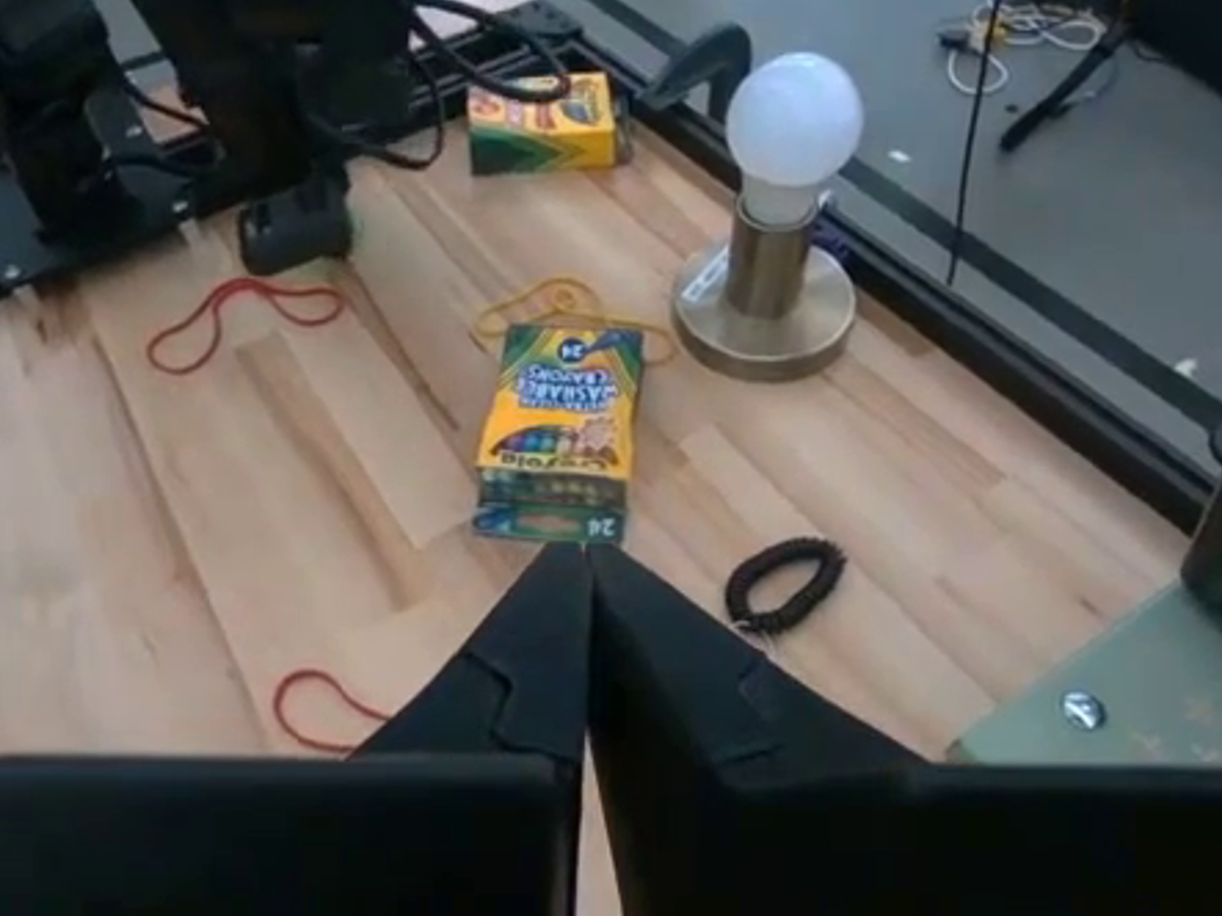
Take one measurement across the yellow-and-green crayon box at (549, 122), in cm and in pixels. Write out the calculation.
Real span ≈ 9.8 cm
Endpoints: (470, 128), (619, 118)
Apparent span = √((619 − 470)² + (128 − 118)²) = 149 px
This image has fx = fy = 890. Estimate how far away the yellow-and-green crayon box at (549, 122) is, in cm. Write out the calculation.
Depth = focal length × real span / apparent span = 890 × 9.8 / 149 = 58.5 cm
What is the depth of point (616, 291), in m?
0.521
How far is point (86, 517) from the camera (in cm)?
44.7
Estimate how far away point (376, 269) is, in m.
0.551
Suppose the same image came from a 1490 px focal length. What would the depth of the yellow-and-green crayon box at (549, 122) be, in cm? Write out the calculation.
Depth = focal length × real span / apparent span = 1490 × 9.8 / 149 = 98.0 cm
